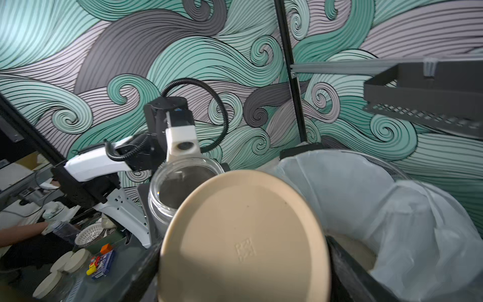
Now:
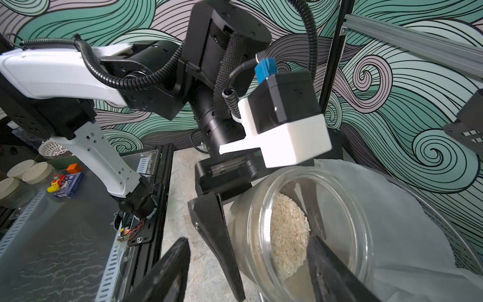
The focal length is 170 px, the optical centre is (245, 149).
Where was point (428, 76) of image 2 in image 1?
[356, 83]
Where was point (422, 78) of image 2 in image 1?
[353, 86]
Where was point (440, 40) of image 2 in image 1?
[349, 61]
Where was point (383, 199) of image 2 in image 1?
[348, 167]
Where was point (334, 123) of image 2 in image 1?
[316, 139]
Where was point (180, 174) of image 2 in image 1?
hidden
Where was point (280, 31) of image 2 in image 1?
[250, 89]
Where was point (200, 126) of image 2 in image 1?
moved
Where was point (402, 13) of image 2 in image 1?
[323, 54]
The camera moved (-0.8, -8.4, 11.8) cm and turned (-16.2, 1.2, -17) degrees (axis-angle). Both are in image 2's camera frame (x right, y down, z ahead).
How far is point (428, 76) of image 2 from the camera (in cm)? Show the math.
Same point in image 1: (356, 83)
Lens distortion: small, but non-square pixels can throw off triangulation
Estimated depth: about 40.5 cm
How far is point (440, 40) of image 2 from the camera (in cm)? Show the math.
Same point in image 1: (349, 61)
Lens distortion: small, but non-square pixels can throw off triangulation
Estimated depth: about 36.8 cm
